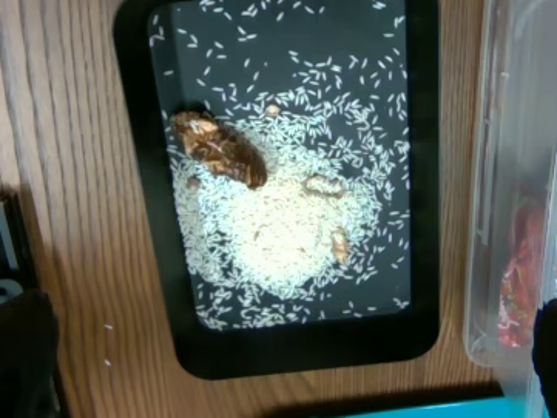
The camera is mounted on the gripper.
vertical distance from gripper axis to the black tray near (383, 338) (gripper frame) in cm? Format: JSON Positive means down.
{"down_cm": 24.1}
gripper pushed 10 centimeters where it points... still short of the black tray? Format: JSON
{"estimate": true}
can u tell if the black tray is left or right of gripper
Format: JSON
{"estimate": "right"}
